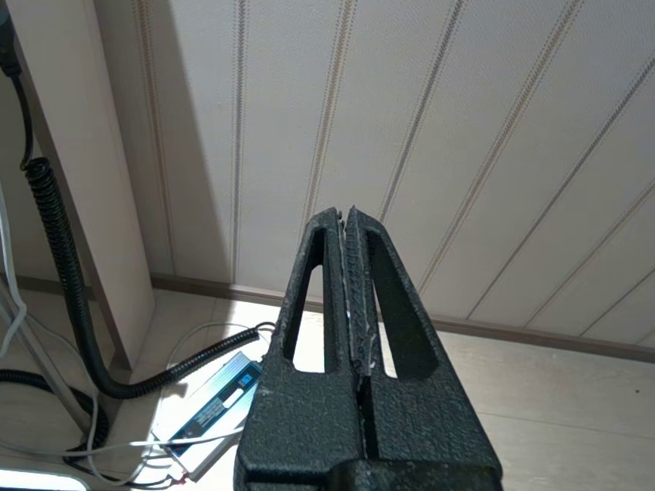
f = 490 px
* **3D distance between the striped wall panel at pixel (531, 119) and the spot at (455, 14) (cm):** 17
* **measured distance the spot at (201, 279) to the spot at (476, 91) (cm):** 67
* **the spot at (227, 94) to the spot at (532, 211) dist (cm):** 48
* **the striped wall panel at pixel (531, 119) depth from viewpoint (cm):** 62
